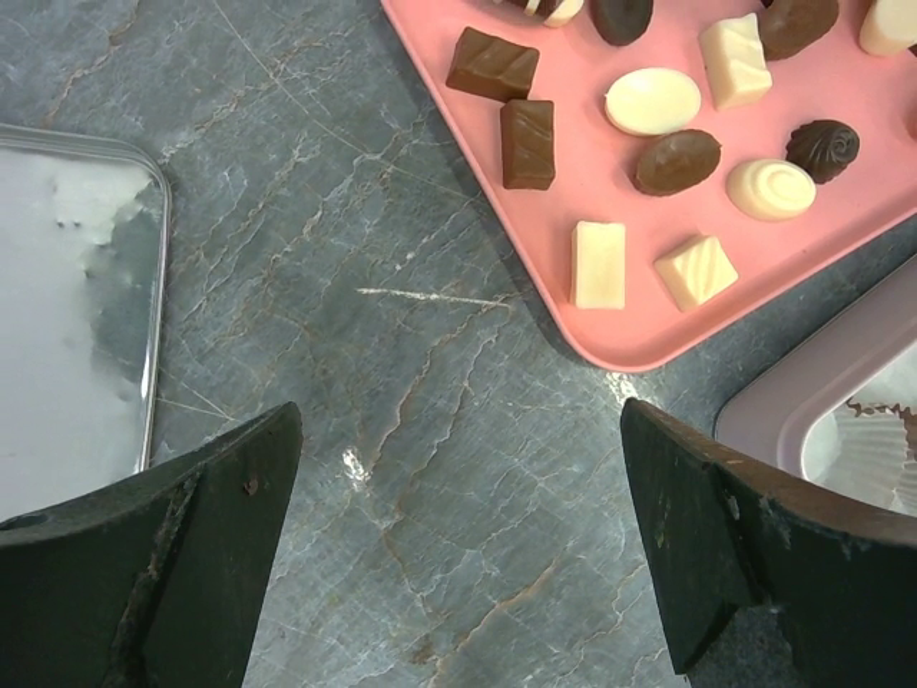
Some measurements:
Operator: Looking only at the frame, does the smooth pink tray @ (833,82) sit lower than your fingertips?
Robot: No
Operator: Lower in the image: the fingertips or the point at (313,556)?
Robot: The point at (313,556)
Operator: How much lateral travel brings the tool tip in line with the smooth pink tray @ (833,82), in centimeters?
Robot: Right by 17.5 centimeters
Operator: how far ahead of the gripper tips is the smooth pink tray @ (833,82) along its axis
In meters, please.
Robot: 0.182 meters
